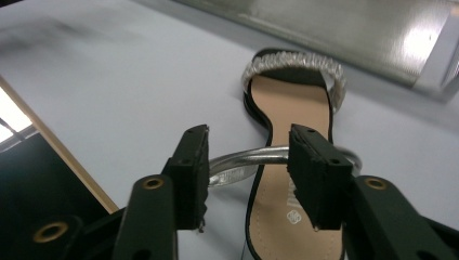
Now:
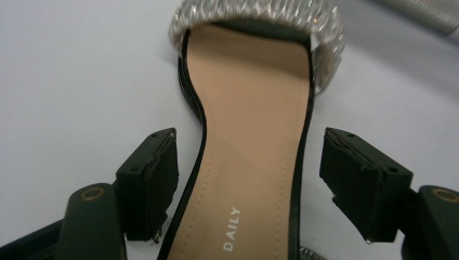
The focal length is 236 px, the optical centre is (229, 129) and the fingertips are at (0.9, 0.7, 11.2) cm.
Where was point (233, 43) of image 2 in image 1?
[280, 84]
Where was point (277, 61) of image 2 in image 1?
[308, 93]
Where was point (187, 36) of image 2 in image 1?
[251, 81]
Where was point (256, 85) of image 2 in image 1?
[297, 104]
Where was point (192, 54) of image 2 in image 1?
[254, 90]
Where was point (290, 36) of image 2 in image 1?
[314, 82]
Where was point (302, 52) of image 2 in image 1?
[322, 90]
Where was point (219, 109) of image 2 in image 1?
[277, 116]
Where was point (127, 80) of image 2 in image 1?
[209, 107]
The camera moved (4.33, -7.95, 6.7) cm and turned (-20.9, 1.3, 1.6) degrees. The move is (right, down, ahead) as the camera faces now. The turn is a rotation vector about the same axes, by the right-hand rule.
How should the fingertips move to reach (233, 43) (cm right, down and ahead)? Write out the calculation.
Match in image 1: (280, 84)
Lens distortion: small
With the camera's turn undone = (280, 84) rotated by (20.9, -1.3, -1.6) degrees = (279, -18)
Parallax in y = -18 − 43 = -61 px
Pixels from centre = -18 − 129 = -147 px
Depth = (focal length × move down − pixels from centre × move ahead) ÷ parallax = (236 × (-7.95) − (-147) × 6.7) ÷ (-61) = (-1876.2 − (-984.9)) ÷ (-61) = -891.3 ÷ (-61) = 14.6 cm
Right of the camera = (x − centre x) × depth ÷ focal length = (233 − 229) × 14.6 ÷ 236 = 0.2 cm
Down from the camera = (y − centre y) × depth ÷ focal length = (43 − 129) × 14.6 ÷ 236 = -5.3 cm
From the fingertips = (right, down, depth) − fingertips = (0.2, -5.3, 14.6) − (0.9, 0.7, 11.2) = (-0.7, -6.0, 3.4) cm
Between the fingers? no
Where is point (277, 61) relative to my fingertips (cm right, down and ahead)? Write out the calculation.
Match in image 1: (308, 93)
Lens distortion: small
With the camera's turn undone = (308, 93) rotated by (20.9, -1.3, -1.6) degrees = (310, -7)
Parallax in y = -7 − 61 = -68 px
Pixels from centre = -7 − 129 = -136 px
Depth = (focal length × move down − pixels from centre × move ahead) ÷ parallax = (236 × (-7.95) − (-136) × 6.7) ÷ (-68) = (-1876.2 − (-911.2)) ÷ (-68) = -965 ÷ (-68) = 14.2 cm
Right of the camera = (x − centre x) × depth ÷ focal length = (277 − 229) × 14.2 ÷ 236 = 2.9 cm
Down from the camera = (y − centre y) × depth ÷ focal length = (61 − 129) × 14.2 ÷ 236 = -4.1 cm
From the fingertips = (right, down, depth) − fingertips = (2.9, -4.1, 14.2) − (0.9, 0.7, 11.2) = (2.0, -4.8, 3.0) cm
Between the fingers? no
